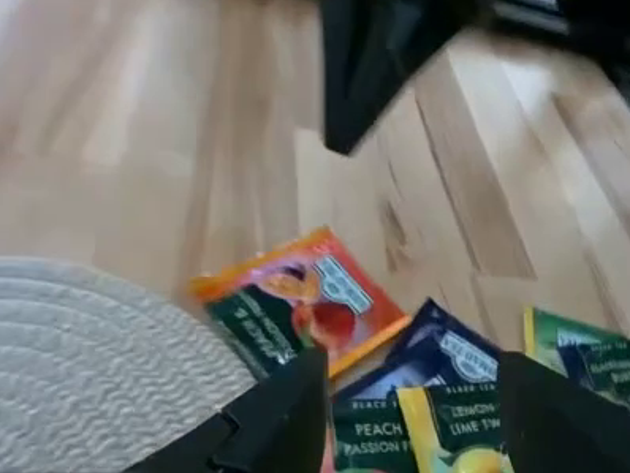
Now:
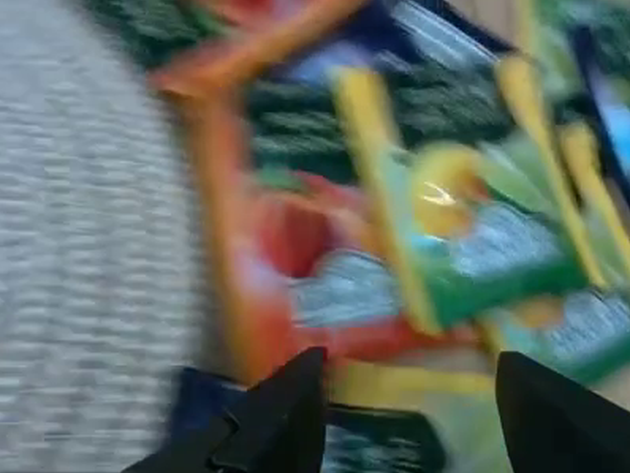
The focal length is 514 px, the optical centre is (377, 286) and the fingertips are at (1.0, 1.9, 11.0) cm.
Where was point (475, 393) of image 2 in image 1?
out of view
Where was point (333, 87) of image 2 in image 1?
[398, 401]
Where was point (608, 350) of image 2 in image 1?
out of view
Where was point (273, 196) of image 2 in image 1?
out of view
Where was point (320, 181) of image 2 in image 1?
out of view
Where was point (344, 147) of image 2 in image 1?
[407, 451]
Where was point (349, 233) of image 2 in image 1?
out of view
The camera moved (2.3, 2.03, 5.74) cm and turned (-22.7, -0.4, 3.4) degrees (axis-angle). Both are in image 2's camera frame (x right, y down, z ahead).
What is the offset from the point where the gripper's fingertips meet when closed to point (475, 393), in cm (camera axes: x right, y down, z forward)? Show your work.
In image 1: out of view, so can't triangulate
Depth ≈ 13.5 cm
Right of the camera = (x - centre x) × depth / focal length = (475 - 377) × 13.5 / 514 = 2.6 cm
Down from the camera = (y - centre y) × depth / focal length = (393 - 286) × 13.5 / 514 = 2.8 cm
Offset = (right, down, depth) - fingertips = (2.6, 2.8, 13.5) - (1.0, 1.9, 11.0) = (1.6, 0.9, 2.5) cm
Would closing now pinch that exact spot? no
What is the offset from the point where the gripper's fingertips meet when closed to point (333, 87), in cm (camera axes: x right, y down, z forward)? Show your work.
In image 1: (398, 401)
Lens distortion: small
Corrected for the turn = (398, 401) rotated by (22.7, 0.4, -3.4) degrees = (402, 193)
Shift in y = 193 - 87 = 106 px
Pixels from centre = 193 - 286 = -93 px
Depth = (focal length × move down - pixels from centre × move ahead) / shift = (514 × 2.03 - (-93) × 5.74) / 106 = (1043.42 - (-533.82)) / 106 = 1577.24 / 106 = 14.9 cm
Right of the camera = (x - centre x) × depth / focal length = (333 - 377) × 14.9 / 514 = -1.3 cm
Down from the camera = (y - centre y) × depth / focal length = (87 - 286) × 14.9 / 514 = -5.8 cm
Offset = (right, down, depth) - fingertips = (-1.3, -5.8, 14.9) - (1.0, 1.9, 11.0) = (-2.3, -7.7, 3.9) cm
Would closing now pinch that exact spot? no
